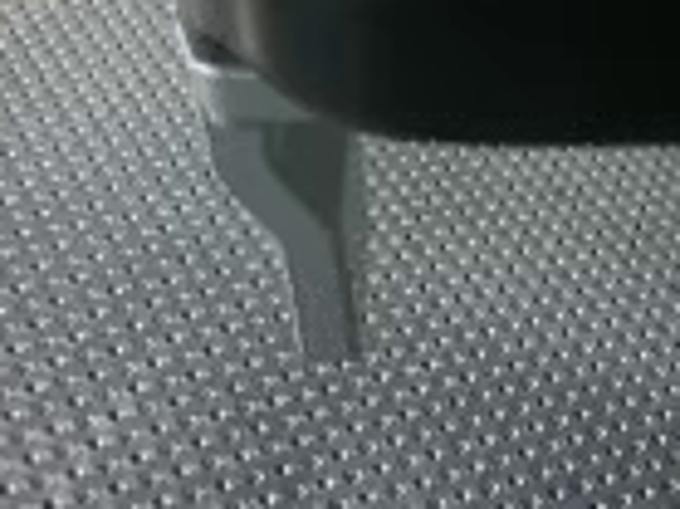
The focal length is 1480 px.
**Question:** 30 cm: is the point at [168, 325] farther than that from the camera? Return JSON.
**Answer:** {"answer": true}

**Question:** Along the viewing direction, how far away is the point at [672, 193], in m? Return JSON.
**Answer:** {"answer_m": 0.903}

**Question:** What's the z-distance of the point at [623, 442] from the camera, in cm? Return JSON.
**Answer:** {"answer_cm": 71.4}

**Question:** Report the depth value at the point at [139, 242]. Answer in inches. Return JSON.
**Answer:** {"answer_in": 31.1}

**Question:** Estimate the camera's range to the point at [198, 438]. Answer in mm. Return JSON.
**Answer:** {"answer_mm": 679}

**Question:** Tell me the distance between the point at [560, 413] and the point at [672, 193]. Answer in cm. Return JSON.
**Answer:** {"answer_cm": 23.3}

